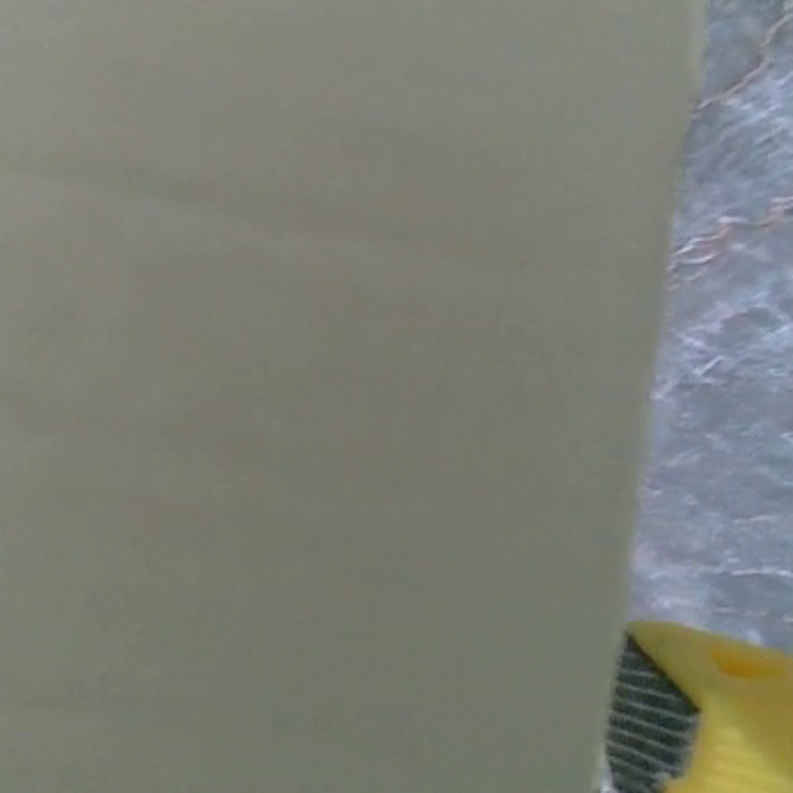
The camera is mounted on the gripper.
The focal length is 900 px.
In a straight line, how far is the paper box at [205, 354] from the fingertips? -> 4.8 cm.
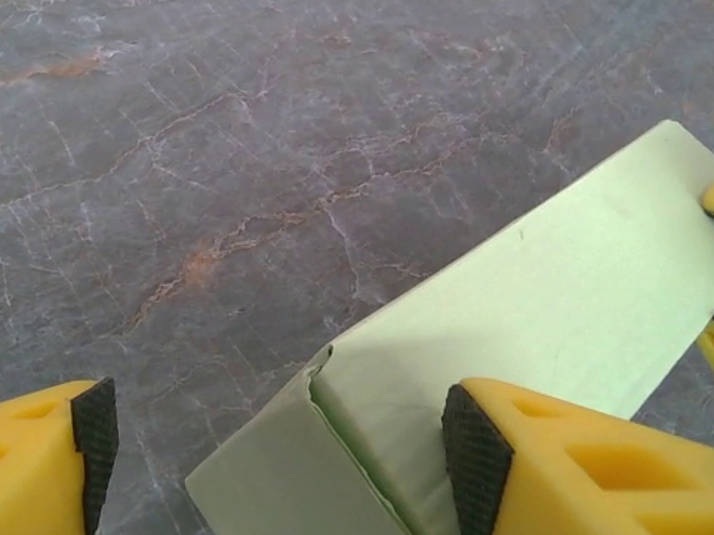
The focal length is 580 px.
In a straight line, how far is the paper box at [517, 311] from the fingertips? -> 5.1 cm.
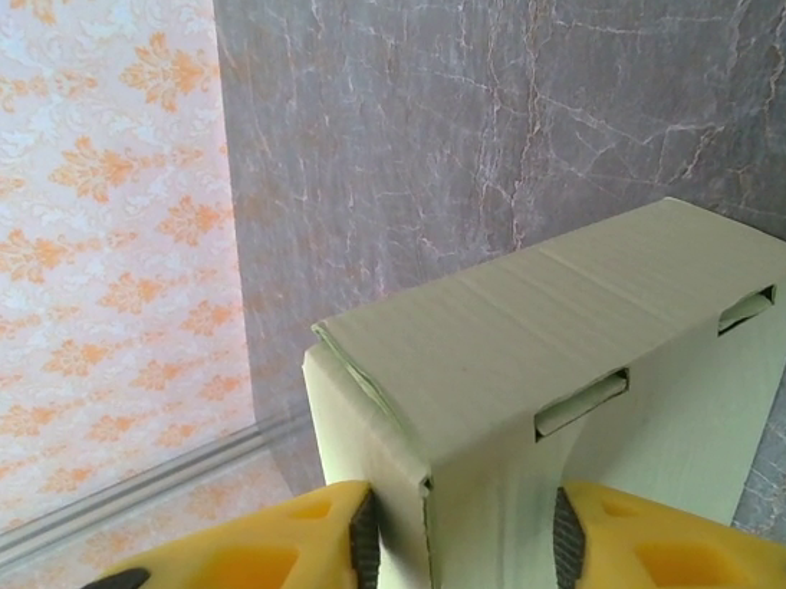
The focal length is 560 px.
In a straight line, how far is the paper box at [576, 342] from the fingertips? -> 3.3 cm.
